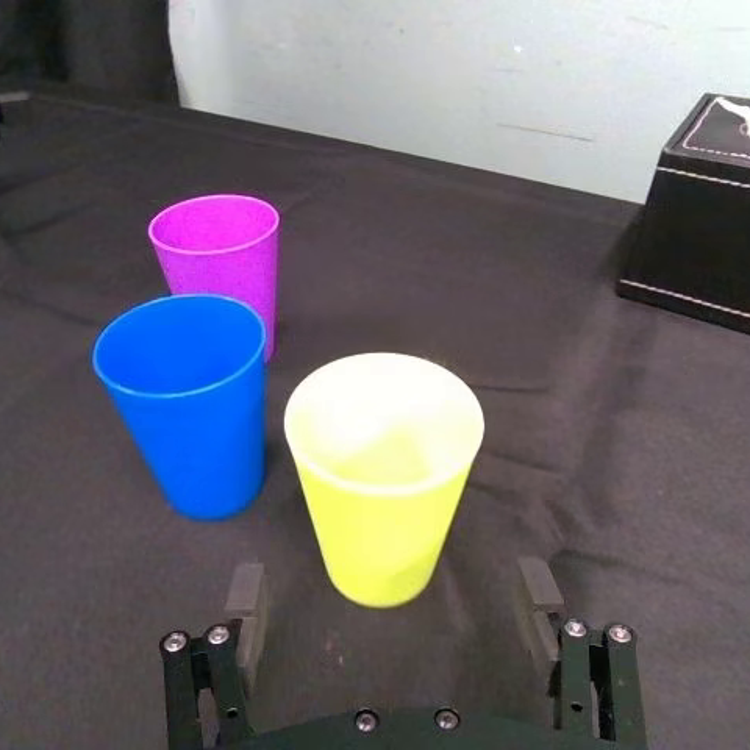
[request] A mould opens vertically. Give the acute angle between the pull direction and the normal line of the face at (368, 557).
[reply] 82 degrees
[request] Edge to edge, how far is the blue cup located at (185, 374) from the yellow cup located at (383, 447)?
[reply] 22 mm
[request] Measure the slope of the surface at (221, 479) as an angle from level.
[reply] 83 degrees
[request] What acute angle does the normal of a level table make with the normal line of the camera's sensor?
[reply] 50 degrees
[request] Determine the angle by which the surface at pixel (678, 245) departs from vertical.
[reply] 1 degree
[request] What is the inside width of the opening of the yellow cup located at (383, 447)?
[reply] 57 mm
